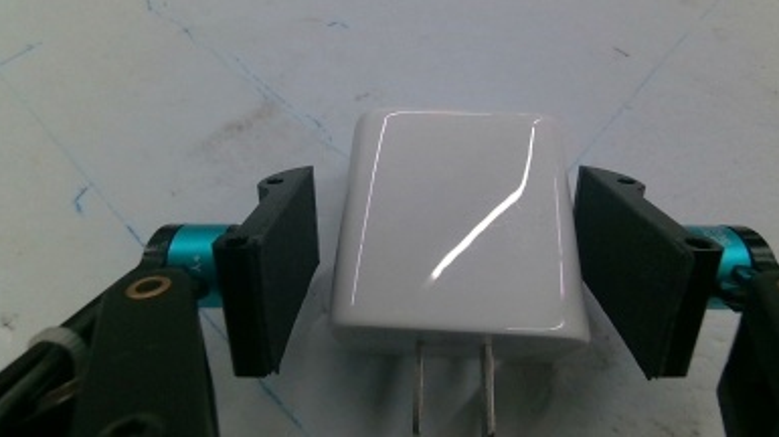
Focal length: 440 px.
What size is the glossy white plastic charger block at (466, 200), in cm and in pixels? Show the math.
Real span ≈ 4.8 cm
Endpoints: (458, 352), (471, 114)
Span in pixels = √((471 − 458)² + (352 − 114)²) = 238 px
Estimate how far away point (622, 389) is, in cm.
9.2
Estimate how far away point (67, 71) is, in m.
0.14
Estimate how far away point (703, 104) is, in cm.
13.2
